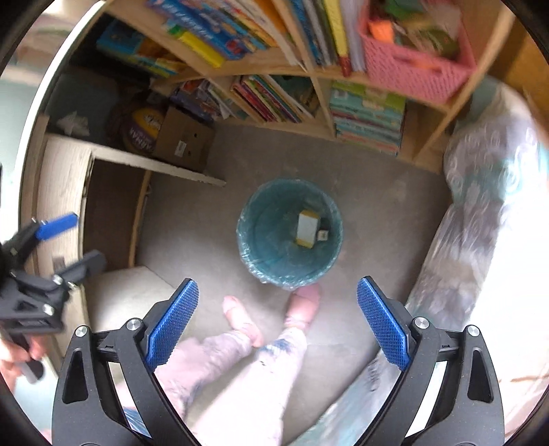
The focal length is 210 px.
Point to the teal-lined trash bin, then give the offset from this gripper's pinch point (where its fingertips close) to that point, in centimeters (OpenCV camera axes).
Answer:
[290,233], offset (4.1, -0.3, 53.3)

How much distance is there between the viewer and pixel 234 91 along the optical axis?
1.756 ft

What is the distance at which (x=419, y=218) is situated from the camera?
584 mm

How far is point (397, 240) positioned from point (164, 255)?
1.02 meters

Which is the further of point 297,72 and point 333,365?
point 333,365

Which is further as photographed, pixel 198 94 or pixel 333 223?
pixel 198 94

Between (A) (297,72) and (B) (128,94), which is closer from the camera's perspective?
(A) (297,72)

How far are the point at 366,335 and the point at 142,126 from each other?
106.5 centimetres

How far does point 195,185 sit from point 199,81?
0.45m

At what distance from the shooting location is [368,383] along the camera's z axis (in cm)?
42.7

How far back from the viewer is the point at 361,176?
0.65 m

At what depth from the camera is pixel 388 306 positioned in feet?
0.25

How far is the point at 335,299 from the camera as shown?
0.67m

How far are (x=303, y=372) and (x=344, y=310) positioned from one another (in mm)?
331

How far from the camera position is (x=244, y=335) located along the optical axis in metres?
0.73

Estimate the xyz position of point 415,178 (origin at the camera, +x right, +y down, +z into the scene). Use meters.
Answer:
(0.467, -0.151, 0.588)

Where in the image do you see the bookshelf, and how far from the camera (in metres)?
(292, 69), 0.347 metres

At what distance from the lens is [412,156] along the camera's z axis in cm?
56.5

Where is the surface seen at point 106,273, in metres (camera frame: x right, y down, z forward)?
(-0.832, 0.247, 0.753)
